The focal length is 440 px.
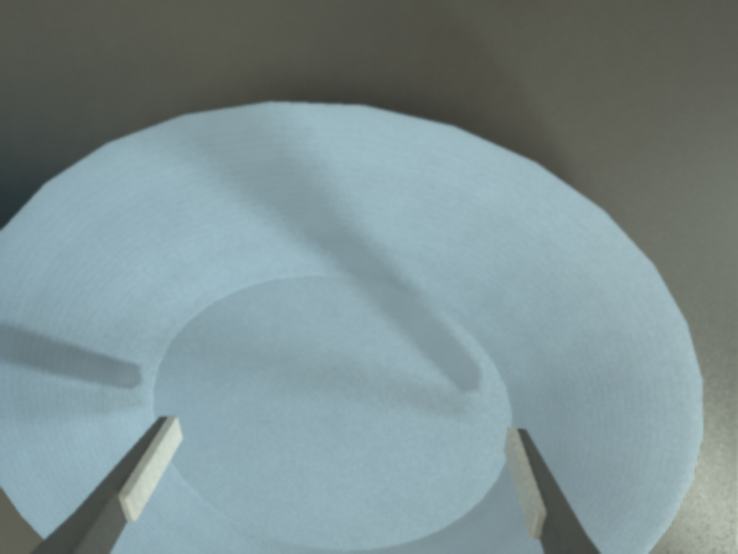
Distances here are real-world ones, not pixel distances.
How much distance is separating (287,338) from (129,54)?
6.7cm

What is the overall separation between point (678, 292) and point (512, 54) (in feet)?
0.215

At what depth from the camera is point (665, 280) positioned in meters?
0.099

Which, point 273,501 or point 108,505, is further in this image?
point 273,501

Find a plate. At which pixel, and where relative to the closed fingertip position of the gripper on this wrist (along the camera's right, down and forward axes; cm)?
(338, 341), offset (-0.1, -2.3, -0.2)

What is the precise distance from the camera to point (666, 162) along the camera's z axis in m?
0.088

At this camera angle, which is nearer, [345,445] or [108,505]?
[108,505]

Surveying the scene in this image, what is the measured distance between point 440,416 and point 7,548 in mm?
165

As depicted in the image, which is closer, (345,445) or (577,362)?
(577,362)

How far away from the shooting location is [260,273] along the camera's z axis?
9.8 centimetres

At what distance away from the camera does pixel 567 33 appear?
8.0 cm

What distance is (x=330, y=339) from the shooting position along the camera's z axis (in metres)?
0.106

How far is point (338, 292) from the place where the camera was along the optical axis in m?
0.100

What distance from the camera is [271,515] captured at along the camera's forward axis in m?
0.135

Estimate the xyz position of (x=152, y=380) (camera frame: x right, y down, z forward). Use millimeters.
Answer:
(-56, 27, 114)

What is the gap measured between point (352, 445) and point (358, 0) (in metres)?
0.104

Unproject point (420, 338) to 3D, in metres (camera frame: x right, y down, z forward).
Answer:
(0.012, 0.015, 0.105)

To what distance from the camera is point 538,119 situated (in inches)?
3.39
